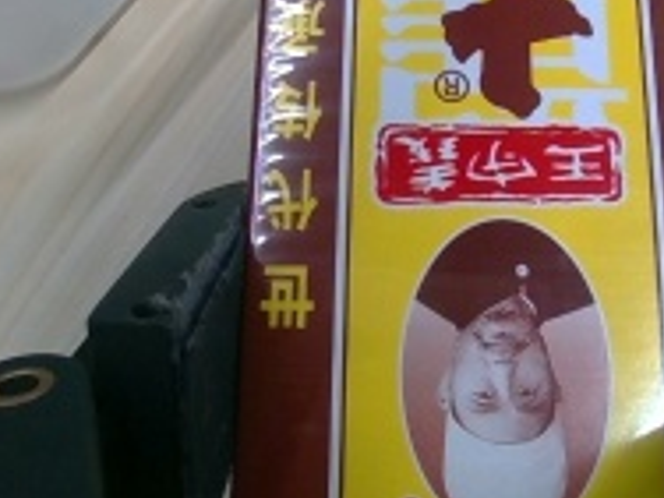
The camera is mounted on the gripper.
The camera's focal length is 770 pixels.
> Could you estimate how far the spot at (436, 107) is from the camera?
About 81 mm.
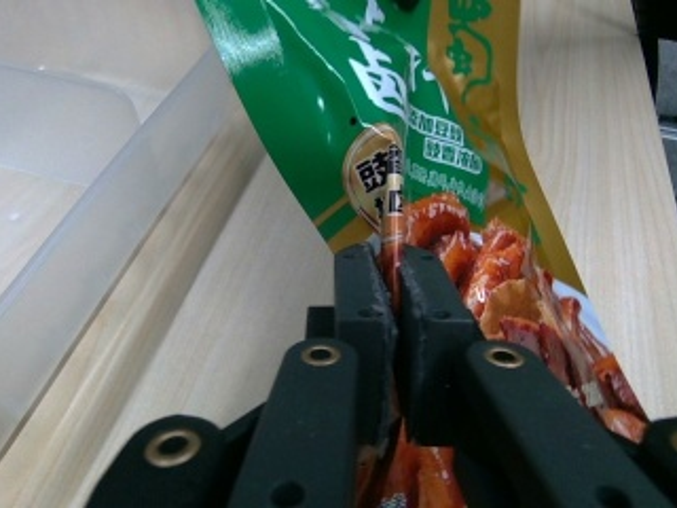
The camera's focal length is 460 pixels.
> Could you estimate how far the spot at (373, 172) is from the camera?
About 111 mm.
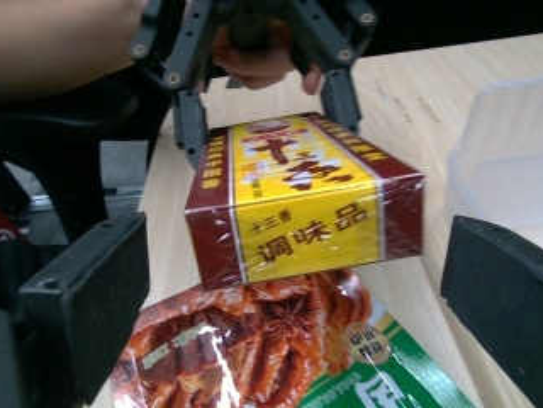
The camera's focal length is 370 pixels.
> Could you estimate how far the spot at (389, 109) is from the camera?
About 392 mm.
